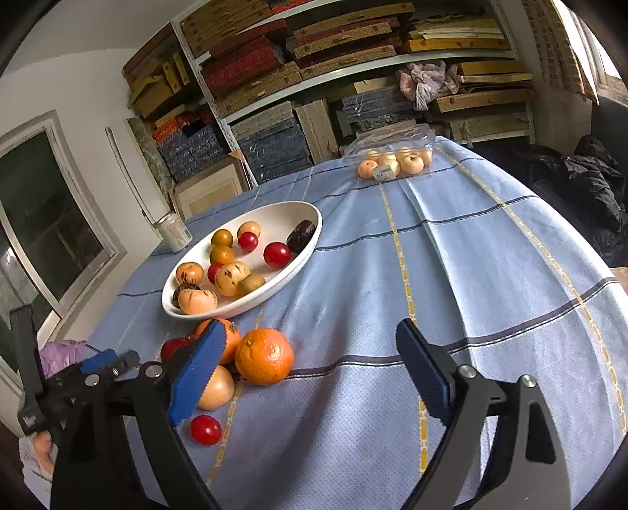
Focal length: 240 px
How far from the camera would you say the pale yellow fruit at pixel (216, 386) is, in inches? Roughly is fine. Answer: approximately 7 in
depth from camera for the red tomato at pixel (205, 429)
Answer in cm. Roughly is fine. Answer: approximately 14 cm
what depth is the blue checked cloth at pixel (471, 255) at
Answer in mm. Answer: approximately 199 mm
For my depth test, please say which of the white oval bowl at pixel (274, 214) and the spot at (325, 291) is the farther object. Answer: the white oval bowl at pixel (274, 214)
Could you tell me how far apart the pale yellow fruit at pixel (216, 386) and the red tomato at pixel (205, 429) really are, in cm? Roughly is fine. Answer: approximately 4 cm
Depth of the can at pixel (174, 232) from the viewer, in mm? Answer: approximately 510 mm
